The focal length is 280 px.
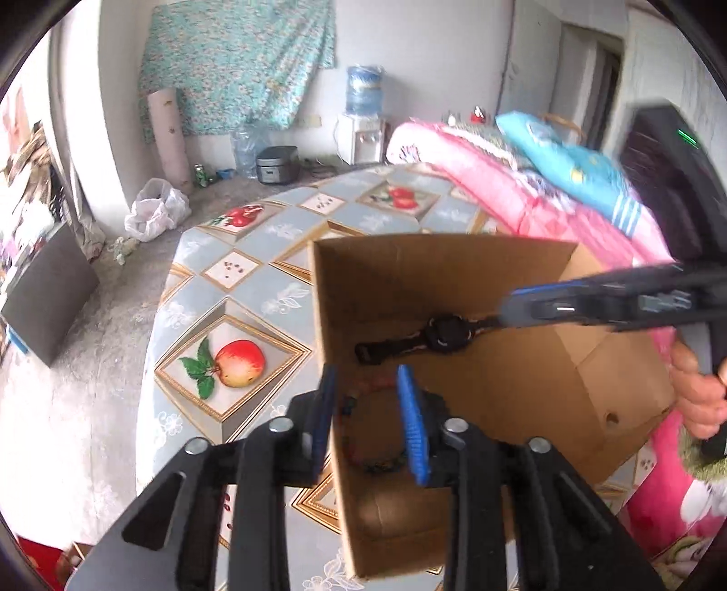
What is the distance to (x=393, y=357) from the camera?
0.899 feet

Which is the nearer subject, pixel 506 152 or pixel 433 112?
pixel 506 152

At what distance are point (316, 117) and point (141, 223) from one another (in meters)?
1.389

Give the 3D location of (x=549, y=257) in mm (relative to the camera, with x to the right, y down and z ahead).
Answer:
(211, -56, 264)

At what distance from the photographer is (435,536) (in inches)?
6.30

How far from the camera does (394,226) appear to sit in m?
0.437

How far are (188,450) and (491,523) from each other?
8.4cm

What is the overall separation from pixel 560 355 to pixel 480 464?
308 millimetres

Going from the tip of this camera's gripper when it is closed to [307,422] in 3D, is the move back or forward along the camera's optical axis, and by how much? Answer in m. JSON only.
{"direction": "back", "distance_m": 0.048}

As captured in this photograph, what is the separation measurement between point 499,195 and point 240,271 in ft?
1.746

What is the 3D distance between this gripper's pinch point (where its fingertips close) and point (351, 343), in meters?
0.153

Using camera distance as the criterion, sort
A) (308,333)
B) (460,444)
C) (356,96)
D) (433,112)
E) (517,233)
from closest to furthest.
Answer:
(460,444) → (308,333) → (517,233) → (356,96) → (433,112)

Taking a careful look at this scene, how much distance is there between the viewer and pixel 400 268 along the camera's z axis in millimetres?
255

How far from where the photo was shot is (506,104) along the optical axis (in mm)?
1813

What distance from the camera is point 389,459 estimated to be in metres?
0.207

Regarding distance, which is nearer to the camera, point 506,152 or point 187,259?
point 187,259

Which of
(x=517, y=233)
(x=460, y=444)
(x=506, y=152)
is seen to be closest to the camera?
(x=460, y=444)

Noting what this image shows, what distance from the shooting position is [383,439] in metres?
0.219

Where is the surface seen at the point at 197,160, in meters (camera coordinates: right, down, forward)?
(-1.200, -1.058, 1.554)

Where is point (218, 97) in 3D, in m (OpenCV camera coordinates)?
(-0.979, -1.404, 1.294)

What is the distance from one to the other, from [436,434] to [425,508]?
0.161 m

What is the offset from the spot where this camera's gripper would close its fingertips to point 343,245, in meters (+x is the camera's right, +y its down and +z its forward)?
(-0.017, -0.085, 0.097)

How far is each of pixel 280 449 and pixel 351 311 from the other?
215mm

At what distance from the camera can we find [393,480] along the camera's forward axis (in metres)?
0.196

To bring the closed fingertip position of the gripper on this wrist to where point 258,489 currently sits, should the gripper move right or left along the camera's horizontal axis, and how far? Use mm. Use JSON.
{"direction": "left", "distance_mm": 25}

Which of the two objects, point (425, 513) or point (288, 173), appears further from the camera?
point (288, 173)

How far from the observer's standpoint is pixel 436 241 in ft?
0.781
